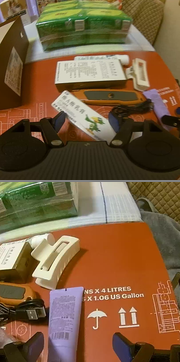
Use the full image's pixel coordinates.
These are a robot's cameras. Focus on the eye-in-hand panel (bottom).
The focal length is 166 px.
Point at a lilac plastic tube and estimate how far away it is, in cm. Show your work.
Pixel: (65, 319)
Edges: (48, 328), (78, 331)
Size in the image = sqrt((78 - 48)^2 + (331 - 328)^2) = 30 px
Physical size ≈ 3.3 cm
Depth = focal length * physical size / size in the image = 166 * 3.3 / 30 = 18.3 cm
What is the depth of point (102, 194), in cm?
35.7
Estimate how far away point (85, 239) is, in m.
0.274
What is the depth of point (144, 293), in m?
0.199
